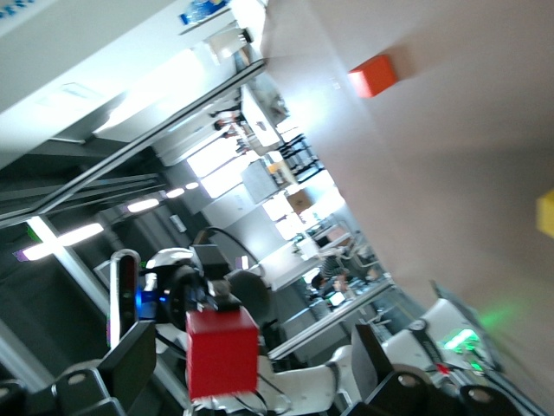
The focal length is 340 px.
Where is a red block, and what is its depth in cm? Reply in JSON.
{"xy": [222, 348], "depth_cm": 29.9}
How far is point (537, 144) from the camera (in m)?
0.36
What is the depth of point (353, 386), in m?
0.77
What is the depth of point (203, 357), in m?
0.29
